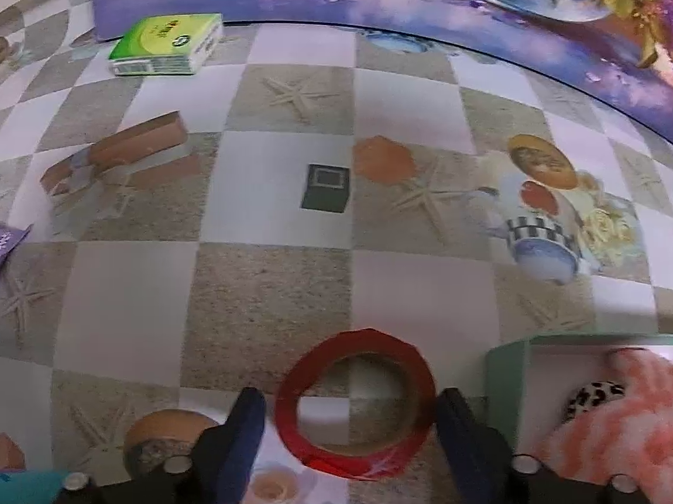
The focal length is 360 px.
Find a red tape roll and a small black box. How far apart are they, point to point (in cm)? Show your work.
Red tape roll: at (354, 399), depth ~ 13.6 cm
Small black box: at (325, 187), depth ~ 15.9 cm
Offset across the image ~ 9.1 cm
Depth offset = 15.9 - 13.6 = 2.3 cm
Total distance = sqrt(offset across the image**2 + depth offset**2) = sqrt(9.1**2 + 2.3**2) = 9.4 cm
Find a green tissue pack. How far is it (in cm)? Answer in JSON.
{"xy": [167, 45], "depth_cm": 15.2}
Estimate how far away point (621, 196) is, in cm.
19.1
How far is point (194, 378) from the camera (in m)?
0.13
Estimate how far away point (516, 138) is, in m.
0.19
